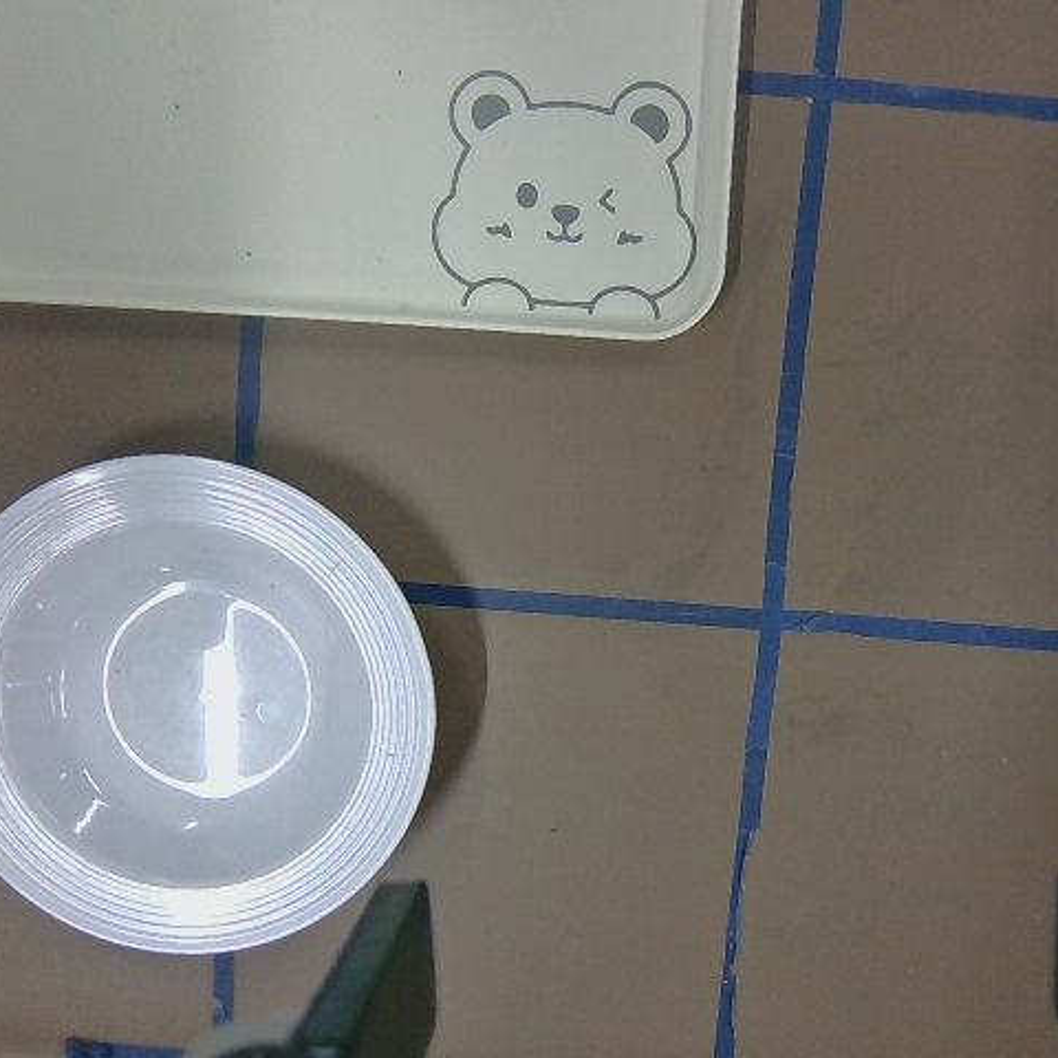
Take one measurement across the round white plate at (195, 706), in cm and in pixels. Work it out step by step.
True size ≈ 22.5 cm
Opposite edges: (192, 459), (192, 951)
Apparent size = 951 - 459 = 492 px
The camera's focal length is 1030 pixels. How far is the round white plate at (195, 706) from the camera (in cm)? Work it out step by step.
Distance = focal length × true size / apparent size = 1030 × 22.5 / 492 = 47.1 cm
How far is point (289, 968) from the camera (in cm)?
49.9
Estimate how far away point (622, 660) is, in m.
0.48
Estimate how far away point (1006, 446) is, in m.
0.47
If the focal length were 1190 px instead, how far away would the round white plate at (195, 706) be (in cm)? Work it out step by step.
Distance = focal length × true size / apparent size = 1190 × 22.5 / 492 = 54.4 cm
